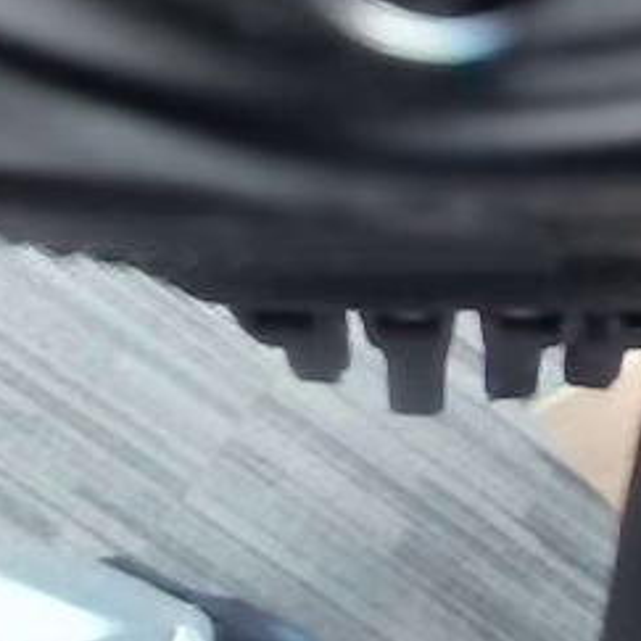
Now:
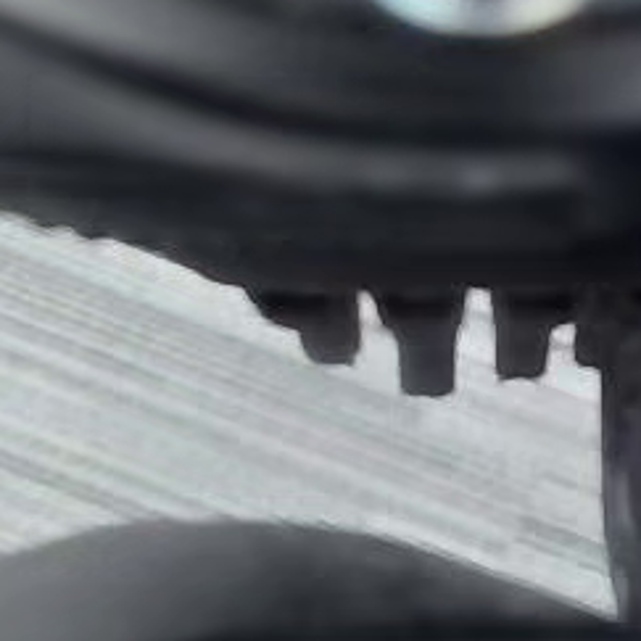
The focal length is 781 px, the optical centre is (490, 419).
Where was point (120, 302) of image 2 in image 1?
out of view
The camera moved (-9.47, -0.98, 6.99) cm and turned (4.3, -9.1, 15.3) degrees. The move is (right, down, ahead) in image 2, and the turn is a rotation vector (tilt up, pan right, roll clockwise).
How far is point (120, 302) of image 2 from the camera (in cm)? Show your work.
Match in image 1: out of view, so can't triangulate
Depth by eye ≈ 56.6 cm
